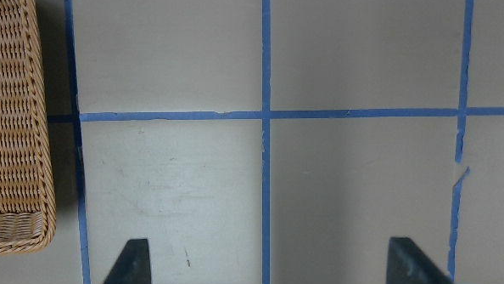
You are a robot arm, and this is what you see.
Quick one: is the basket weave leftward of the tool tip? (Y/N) Y
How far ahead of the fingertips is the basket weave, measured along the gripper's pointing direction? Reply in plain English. 31.6 cm more.
